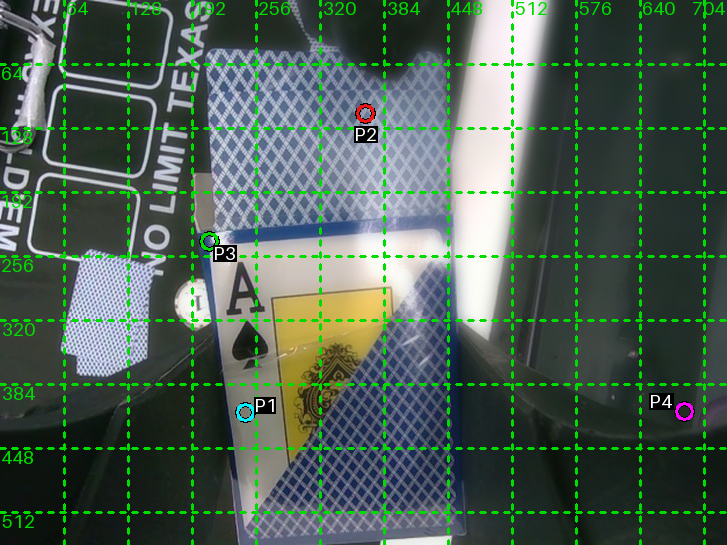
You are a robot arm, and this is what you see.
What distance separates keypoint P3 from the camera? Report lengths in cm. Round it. 11
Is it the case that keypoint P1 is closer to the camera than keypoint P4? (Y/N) Y
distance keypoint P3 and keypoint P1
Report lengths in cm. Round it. 5
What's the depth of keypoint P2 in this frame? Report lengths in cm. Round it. 12
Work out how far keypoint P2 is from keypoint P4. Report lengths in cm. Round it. 39
